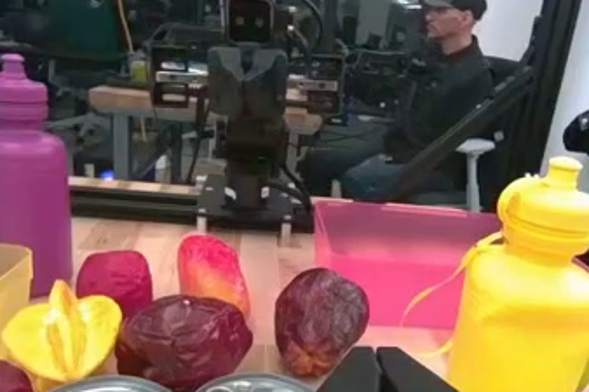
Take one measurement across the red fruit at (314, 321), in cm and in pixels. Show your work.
Physical span: about 7.8 cm
Endpoints: (282, 358), (350, 281)
Span in pixels = sqrt((350 - 282)^2 + (358 - 281)^2) = 103 px
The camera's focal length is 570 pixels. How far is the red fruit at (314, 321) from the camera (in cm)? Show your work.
Depth = focal length * physical span / span in pixels = 570 * 7.8 / 103 = 43.2 cm
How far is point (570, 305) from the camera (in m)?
0.294
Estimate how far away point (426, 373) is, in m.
0.091
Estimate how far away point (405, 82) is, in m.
2.029
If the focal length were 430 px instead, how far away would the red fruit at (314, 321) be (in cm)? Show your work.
Depth = focal length * physical span / span in pixels = 430 * 7.8 / 103 = 32.6 cm
